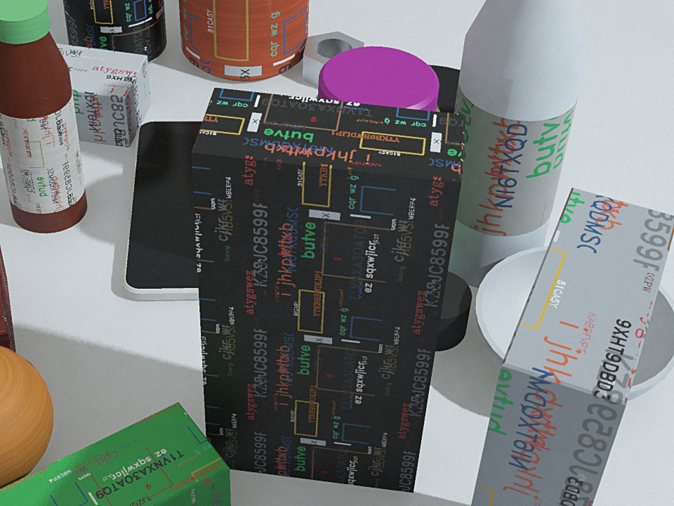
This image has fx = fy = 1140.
line length the box at [321, 281] to the bottle at [38, 123]: 22.8 cm.
depth excess of the bottle at [38, 123] over the box at [321, 281]: 15.3 cm.
depth at pixel [260, 27]: 73.4 cm.
estimated depth of pixel [409, 476]: 52.1 cm.
foreground pick, pixel [83, 492] vs pixel [190, 125]: Pixel [83, 492].
pixel [41, 74] camera range: 58.4 cm.
